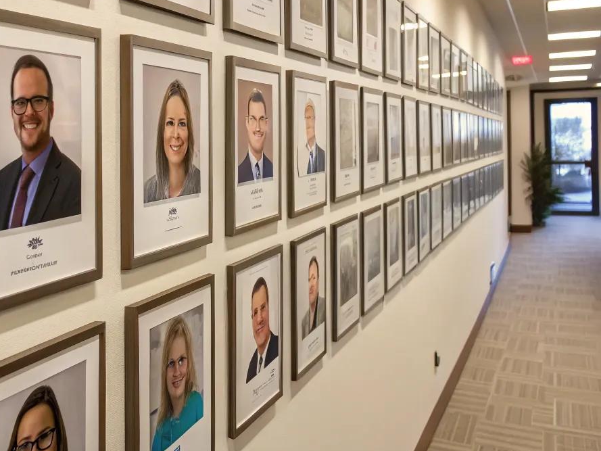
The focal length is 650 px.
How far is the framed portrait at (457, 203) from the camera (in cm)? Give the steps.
Opposite edges: (456, 177), (457, 228)
Actual span ≈ 31.1 cm
Apparent span = √((457 - 456)² + (228 - 177)²) = 51 px
Depth = focal length × actual span / apparent span = 650 × 31.1 / 51 = 396.4 cm
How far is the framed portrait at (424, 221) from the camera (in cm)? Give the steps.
Opposite edges: (423, 189), (424, 258)
Actual span ≈ 31.8 cm
Apparent span = √((424 - 423)² + (258 - 189)²) = 69 px
Depth = focal length × actual span / apparent span = 650 × 31.8 / 69 = 299.6 cm
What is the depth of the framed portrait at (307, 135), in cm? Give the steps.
Opposite edges: (305, 72), (305, 213)
Actual span ≈ 35.3 cm
Apparent span = 213 - 72 = 141 px
Depth = focal length × actual span / apparent span = 650 × 35.3 / 141 = 162.7 cm
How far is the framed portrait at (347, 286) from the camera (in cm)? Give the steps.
Opposite edges: (346, 218), (345, 335)
Actual span ≈ 34.2 cm
Apparent span = √((346 - 345)² + (335 - 218)²) = 117 px
Depth = focal length × actual span / apparent span = 650 × 34.2 / 117 = 190.0 cm
